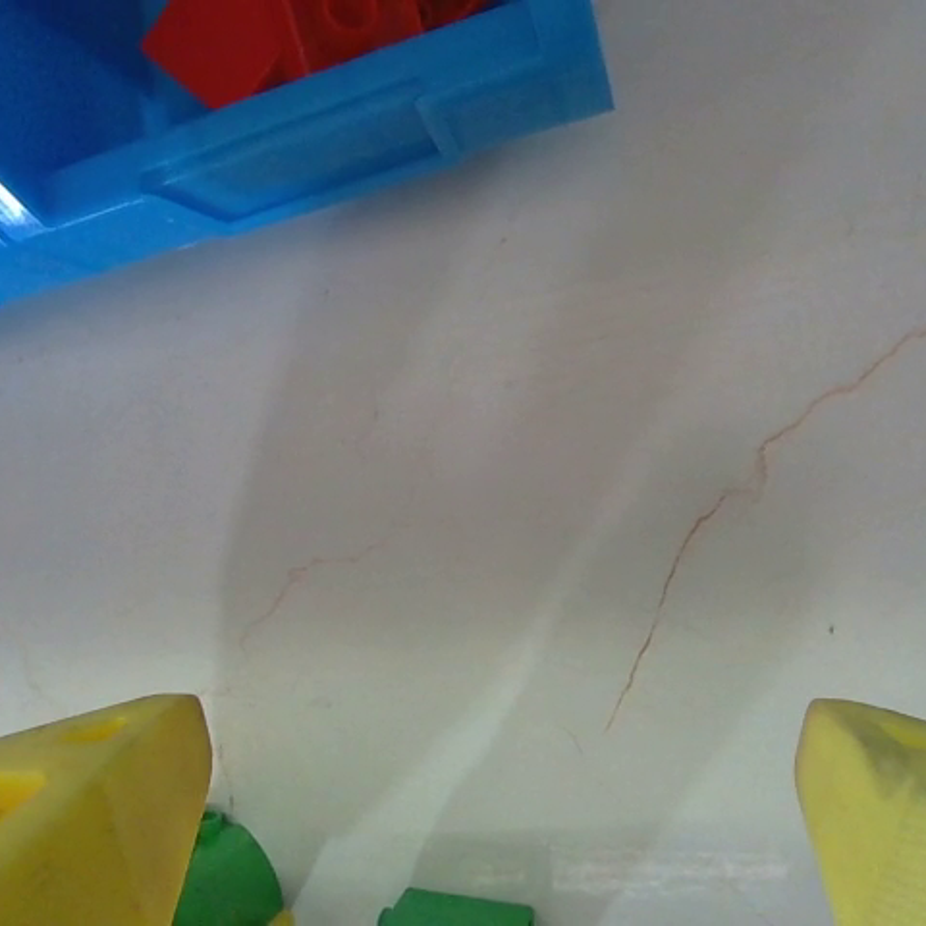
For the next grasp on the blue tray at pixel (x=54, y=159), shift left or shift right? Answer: left
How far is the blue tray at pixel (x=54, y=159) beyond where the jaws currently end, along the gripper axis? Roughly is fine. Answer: 13 cm
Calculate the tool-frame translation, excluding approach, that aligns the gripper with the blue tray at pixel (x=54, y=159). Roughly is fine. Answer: 11 cm left, 6 cm up
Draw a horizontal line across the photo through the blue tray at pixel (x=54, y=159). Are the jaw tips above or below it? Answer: below
